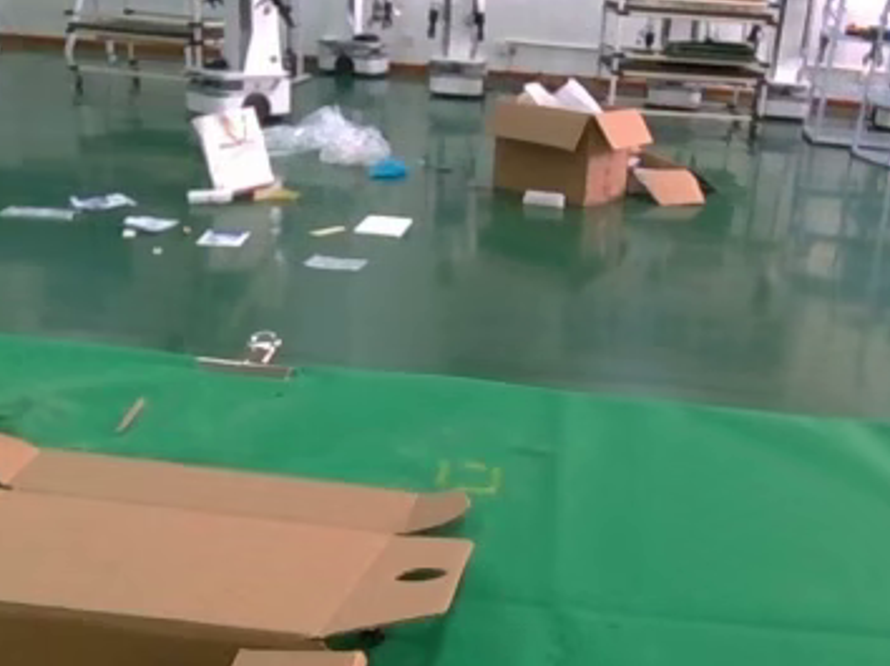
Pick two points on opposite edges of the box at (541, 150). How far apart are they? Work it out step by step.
Physical size: about 56.3 cm
Opposite edges: (496, 146), (626, 160)
Size in the image = sqrt((626 - 496)^2 + (160 - 146)^2) = 131 px
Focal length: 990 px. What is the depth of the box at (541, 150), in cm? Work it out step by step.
Distance from the camera = focal length * physical size / size in the image = 990 * 56.3 / 131 = 425.5 cm
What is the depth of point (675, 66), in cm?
584.3
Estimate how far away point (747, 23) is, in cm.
561.3
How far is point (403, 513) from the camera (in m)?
0.581
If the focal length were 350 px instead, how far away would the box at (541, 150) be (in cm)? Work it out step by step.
Distance from the camera = focal length * physical size / size in the image = 350 * 56.3 / 131 = 150.4 cm
